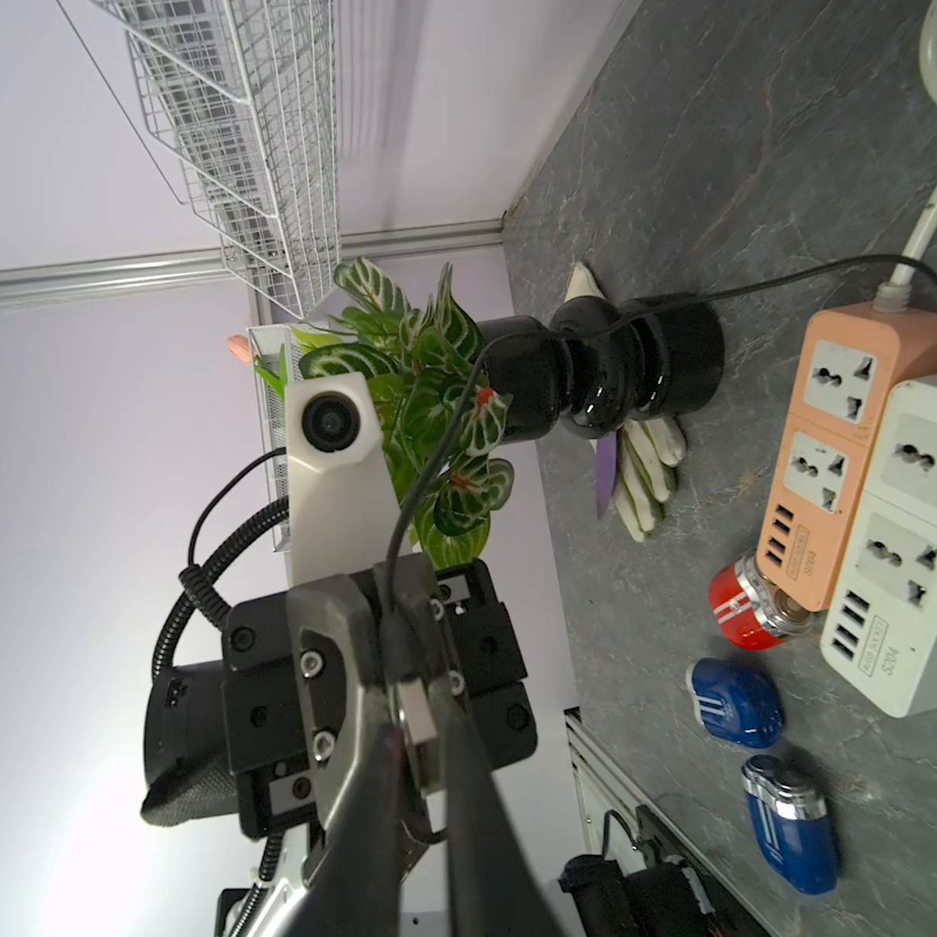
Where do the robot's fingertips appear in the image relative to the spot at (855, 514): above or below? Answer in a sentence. In the image, the robot's fingertips are below the spot at (855, 514).
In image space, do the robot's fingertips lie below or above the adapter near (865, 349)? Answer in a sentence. In the image, the robot's fingertips are below the adapter near (865, 349).
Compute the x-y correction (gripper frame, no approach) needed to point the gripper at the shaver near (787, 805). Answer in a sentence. To line the gripper up with the shaver near (787, 805) in its own frame, it should move 0.243 metres right and 0.262 metres down.
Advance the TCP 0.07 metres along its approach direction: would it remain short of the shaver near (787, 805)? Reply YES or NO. YES
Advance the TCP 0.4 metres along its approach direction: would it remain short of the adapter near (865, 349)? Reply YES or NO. NO
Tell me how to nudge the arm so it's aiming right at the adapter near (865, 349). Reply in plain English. 0.213 metres right and 0.017 metres up in the gripper's own frame.
